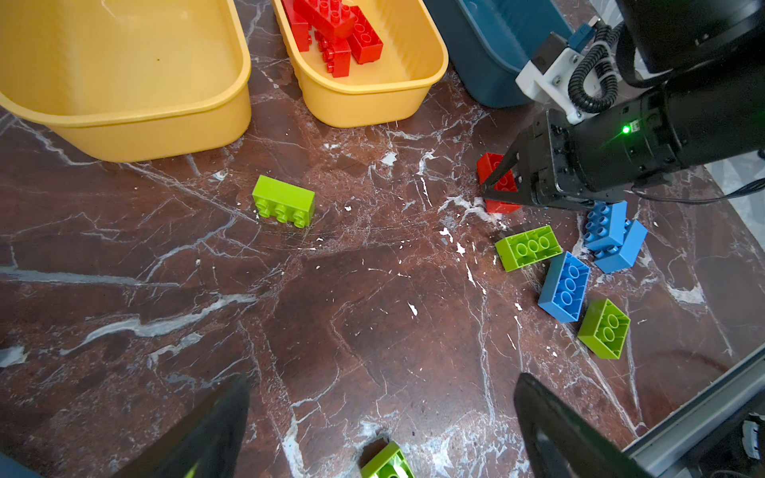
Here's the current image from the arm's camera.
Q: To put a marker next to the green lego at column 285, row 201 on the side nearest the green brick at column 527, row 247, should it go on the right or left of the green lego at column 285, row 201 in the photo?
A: right
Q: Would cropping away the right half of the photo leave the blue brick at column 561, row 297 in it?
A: no
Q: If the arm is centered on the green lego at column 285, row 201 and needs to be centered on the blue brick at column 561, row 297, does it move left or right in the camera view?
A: right
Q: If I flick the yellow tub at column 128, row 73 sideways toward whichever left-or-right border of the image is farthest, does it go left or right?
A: right
